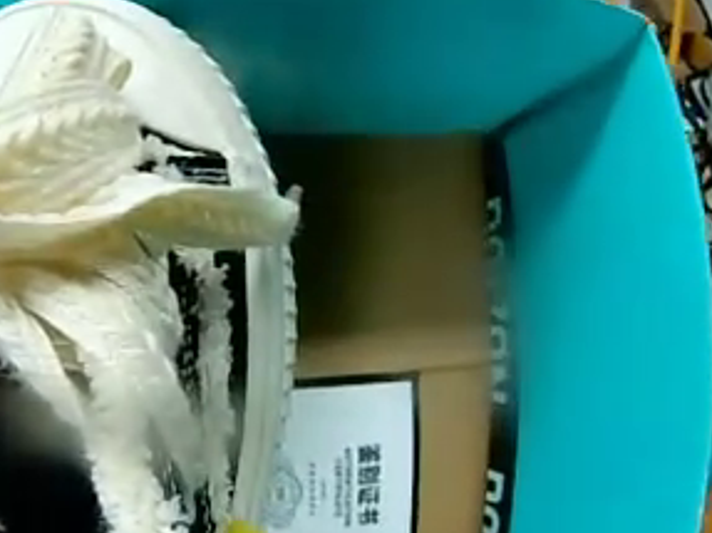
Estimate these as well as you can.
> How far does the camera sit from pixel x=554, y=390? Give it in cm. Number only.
24.8
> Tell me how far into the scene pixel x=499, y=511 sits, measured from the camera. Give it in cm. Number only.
27.1
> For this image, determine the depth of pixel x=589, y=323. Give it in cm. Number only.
22.9
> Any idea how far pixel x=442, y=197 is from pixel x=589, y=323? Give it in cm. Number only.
11.6
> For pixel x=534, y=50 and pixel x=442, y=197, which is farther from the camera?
pixel x=442, y=197
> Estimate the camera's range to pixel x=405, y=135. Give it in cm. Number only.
30.6
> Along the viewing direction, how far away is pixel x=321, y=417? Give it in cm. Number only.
27.6
